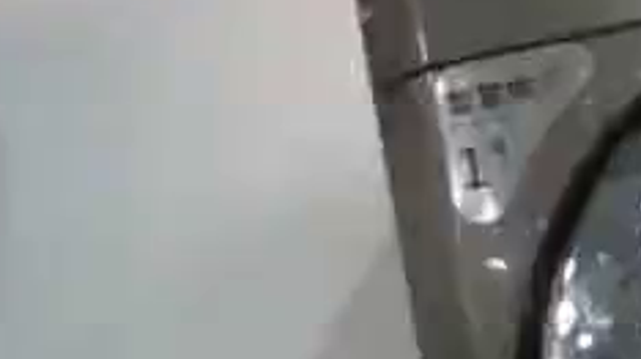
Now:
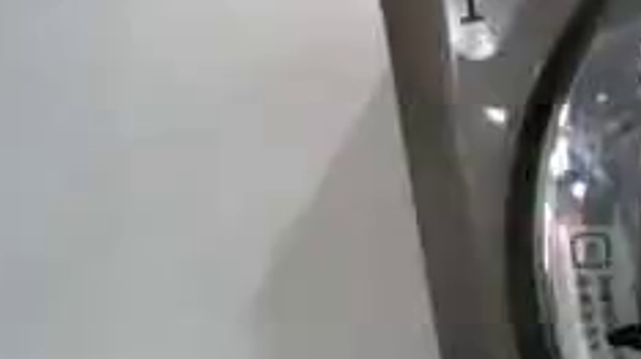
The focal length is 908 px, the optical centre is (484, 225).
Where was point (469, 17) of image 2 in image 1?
[473, 183]
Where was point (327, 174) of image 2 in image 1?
[331, 329]
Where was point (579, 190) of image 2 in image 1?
[584, 345]
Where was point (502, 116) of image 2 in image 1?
[508, 278]
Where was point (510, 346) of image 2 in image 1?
out of view
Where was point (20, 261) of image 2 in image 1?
out of view
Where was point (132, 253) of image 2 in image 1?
out of view
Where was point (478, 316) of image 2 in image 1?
out of view
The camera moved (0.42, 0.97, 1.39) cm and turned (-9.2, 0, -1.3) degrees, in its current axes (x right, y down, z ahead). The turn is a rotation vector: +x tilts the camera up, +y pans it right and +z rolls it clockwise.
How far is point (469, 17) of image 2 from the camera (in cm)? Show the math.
Same point in image 1: (473, 183)
Lens distortion: small
Corrected for the turn = (473, 183) rotated by (9.2, 0, 1.3) degrees = (475, 34)
Disparity in y = 34 − 17 = 17 px
Pixels from centre = 34 − 225 = -191 px
Depth = (focal length × move down − pixels from centre × move ahead) ÷ disparity = (908 × 0.97 − (-191) × 1.39) ÷ 17 = (880.76 − (-265.49)) ÷ 17 = 1146.25 ÷ 17 = 67.4 cm
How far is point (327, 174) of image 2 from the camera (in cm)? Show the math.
Same point in image 1: (331, 329)
Lens distortion: small
Corrected for the turn = (331, 329) rotated by (9.2, 0, 1.3) degrees = (331, 179)
Disparity in y = 179 − 174 = 5 px, too small to triangulate
Estimated depth ≈ 143.7 cm
